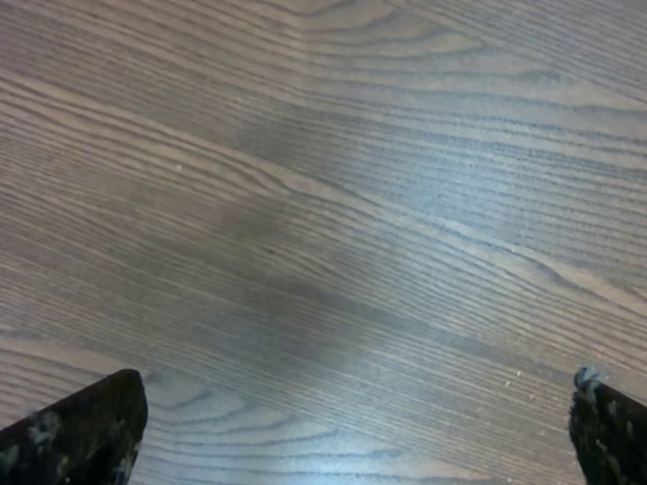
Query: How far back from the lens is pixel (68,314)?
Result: 313 millimetres
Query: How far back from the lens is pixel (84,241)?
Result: 308 millimetres
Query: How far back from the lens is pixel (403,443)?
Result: 306 millimetres
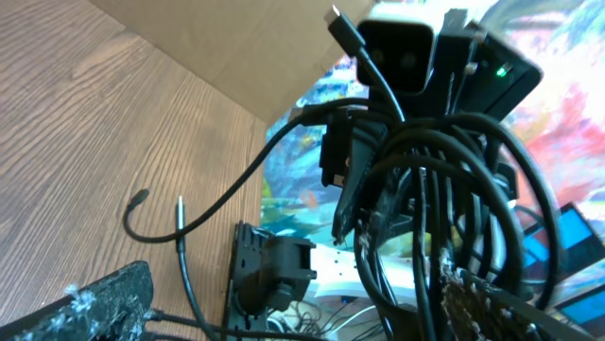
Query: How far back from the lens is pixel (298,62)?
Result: 798 millimetres
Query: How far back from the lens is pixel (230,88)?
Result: 839 millimetres
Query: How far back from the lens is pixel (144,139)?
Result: 569 millimetres
